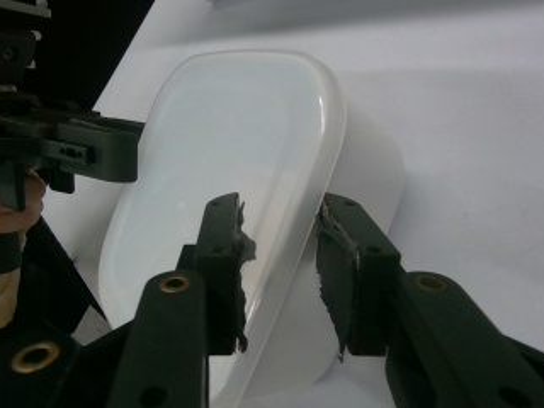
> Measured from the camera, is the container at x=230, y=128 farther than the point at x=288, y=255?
yes
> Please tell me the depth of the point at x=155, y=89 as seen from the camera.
0.376 m
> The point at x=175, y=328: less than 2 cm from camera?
no
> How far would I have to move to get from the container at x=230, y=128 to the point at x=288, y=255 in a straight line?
0.054 m
